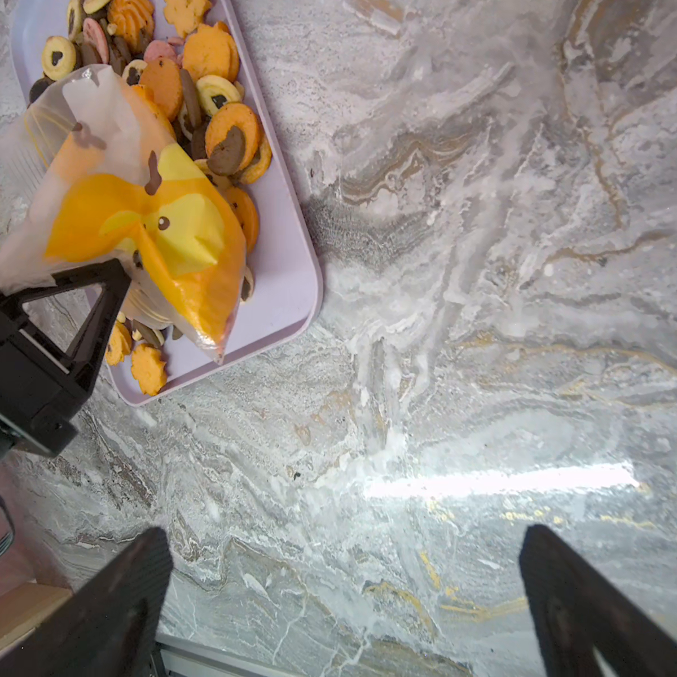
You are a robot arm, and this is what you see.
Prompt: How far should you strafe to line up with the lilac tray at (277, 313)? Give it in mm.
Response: left: 46 millimetres

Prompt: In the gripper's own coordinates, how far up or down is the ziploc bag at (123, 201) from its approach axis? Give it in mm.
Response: up: 55 millimetres

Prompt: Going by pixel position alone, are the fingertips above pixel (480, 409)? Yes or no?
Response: no

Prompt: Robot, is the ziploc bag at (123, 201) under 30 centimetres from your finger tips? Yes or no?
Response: yes

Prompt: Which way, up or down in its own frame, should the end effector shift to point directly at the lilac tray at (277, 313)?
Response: down

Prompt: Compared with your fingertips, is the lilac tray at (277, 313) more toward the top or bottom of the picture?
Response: top

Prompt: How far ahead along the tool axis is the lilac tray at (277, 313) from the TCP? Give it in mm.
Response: 183 millimetres

